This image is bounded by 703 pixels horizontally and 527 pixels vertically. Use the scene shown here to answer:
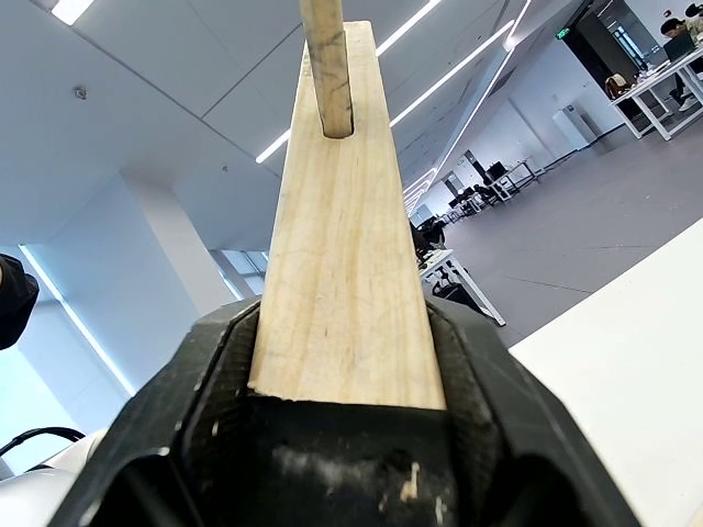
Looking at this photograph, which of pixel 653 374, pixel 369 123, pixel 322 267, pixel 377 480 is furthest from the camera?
pixel 653 374

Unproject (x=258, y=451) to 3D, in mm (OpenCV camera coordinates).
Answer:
(-17, 33, 65)

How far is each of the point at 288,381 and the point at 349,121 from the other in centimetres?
8.6

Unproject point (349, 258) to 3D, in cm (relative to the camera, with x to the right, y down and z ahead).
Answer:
(0.1, -0.7, 8.9)

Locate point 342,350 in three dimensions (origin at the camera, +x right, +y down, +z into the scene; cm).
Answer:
(-0.1, 1.5, 7.4)

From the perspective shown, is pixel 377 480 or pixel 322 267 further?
pixel 322 267

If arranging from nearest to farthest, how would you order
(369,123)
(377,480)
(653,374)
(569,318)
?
1. (377,480)
2. (369,123)
3. (653,374)
4. (569,318)

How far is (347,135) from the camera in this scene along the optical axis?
0.369 feet

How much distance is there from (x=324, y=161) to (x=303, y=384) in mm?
72

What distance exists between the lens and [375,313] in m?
0.08

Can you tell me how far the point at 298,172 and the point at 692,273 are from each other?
0.62 m

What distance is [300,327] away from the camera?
78 millimetres

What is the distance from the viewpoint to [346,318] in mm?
79

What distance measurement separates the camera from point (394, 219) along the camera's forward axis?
94 mm

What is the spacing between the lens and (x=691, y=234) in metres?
0.54

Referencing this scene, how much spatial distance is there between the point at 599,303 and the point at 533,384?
64.8 cm

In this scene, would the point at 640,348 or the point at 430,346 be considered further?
the point at 640,348

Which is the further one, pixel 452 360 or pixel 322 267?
pixel 322 267

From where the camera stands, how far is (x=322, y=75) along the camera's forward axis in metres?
0.10

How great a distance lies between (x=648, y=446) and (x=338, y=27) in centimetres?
42.0

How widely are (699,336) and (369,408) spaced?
496 mm

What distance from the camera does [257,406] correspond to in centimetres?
7.0

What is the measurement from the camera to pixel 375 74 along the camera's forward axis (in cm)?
13.7
